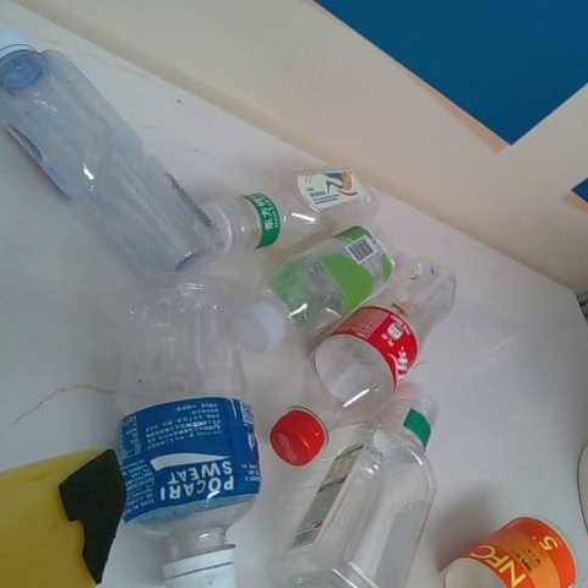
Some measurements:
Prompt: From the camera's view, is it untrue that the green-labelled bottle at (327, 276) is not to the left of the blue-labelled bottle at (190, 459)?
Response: No.

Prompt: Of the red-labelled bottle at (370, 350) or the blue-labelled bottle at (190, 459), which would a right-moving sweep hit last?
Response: The red-labelled bottle.

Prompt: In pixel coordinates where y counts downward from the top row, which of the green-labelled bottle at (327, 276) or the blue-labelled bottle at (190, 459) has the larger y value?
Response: The blue-labelled bottle.

